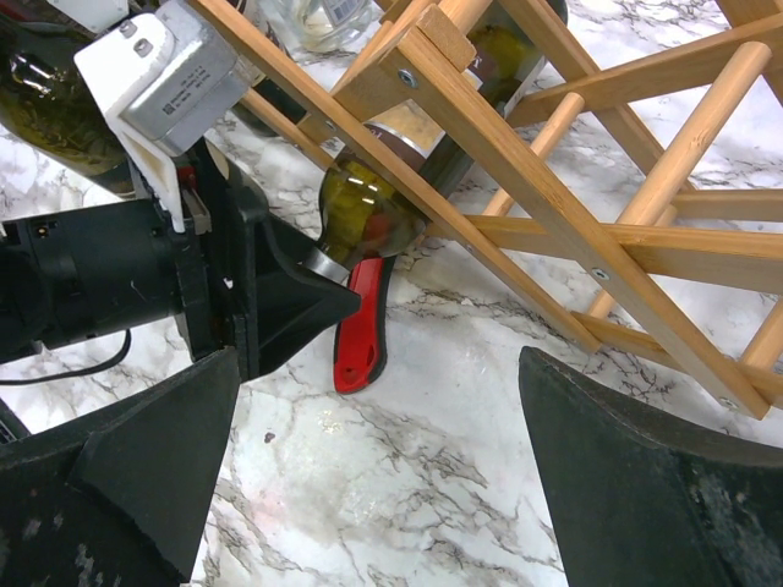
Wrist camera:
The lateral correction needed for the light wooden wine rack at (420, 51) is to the right.
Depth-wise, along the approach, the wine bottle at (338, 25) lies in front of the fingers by 40.0 cm.
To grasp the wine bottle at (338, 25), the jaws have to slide left.
